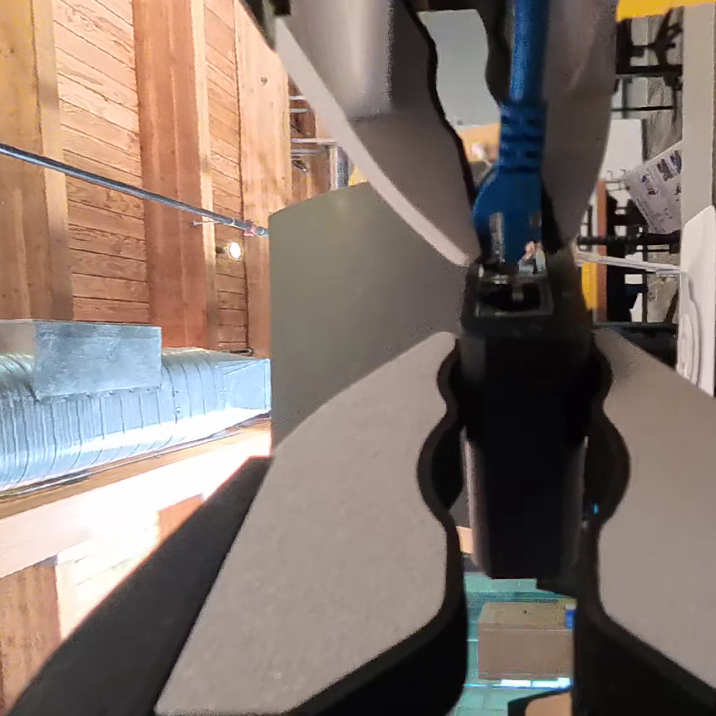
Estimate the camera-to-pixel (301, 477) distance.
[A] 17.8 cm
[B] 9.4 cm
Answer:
B
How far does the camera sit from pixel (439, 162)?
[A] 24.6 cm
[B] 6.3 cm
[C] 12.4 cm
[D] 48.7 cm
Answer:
C
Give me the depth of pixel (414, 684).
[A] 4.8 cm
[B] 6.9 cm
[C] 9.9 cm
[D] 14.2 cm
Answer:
B
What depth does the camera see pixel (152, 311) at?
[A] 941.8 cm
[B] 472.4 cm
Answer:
B
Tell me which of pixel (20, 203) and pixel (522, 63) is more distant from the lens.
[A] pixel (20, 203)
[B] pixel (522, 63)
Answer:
A
